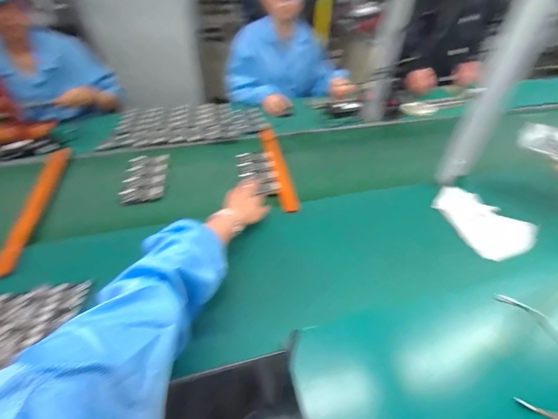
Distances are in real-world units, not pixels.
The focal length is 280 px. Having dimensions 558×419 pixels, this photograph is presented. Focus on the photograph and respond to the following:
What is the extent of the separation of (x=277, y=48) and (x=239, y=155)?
0.623 metres

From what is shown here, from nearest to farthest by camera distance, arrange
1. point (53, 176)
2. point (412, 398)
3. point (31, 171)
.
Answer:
1. point (412, 398)
2. point (53, 176)
3. point (31, 171)

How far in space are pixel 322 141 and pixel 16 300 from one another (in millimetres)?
852

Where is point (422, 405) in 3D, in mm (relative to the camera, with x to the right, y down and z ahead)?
(262, 358, 503)

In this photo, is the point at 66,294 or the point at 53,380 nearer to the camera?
the point at 53,380

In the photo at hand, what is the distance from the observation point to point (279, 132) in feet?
3.256

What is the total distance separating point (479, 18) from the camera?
4.110ft

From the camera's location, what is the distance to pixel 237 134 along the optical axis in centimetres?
99.3

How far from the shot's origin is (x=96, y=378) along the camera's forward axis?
0.735 ft

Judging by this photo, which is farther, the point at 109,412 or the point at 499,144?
the point at 499,144

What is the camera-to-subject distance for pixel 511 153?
0.772m

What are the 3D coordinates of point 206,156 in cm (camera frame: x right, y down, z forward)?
(-23.6, -17.2, 90.0)

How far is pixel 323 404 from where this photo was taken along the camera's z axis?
22.10 inches

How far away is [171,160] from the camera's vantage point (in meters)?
0.871

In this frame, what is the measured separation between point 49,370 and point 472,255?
691 millimetres

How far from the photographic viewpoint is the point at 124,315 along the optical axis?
0.294 m

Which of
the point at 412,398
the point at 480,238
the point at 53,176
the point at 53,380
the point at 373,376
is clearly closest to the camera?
the point at 53,380

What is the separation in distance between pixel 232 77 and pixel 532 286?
1248 mm

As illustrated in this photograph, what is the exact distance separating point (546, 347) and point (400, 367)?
0.774 ft

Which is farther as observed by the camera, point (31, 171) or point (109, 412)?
point (31, 171)

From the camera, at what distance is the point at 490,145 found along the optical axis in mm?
807

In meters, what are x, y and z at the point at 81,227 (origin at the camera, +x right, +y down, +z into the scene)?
(-0.504, 0.045, 0.704)

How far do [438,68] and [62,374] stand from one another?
179.0 centimetres
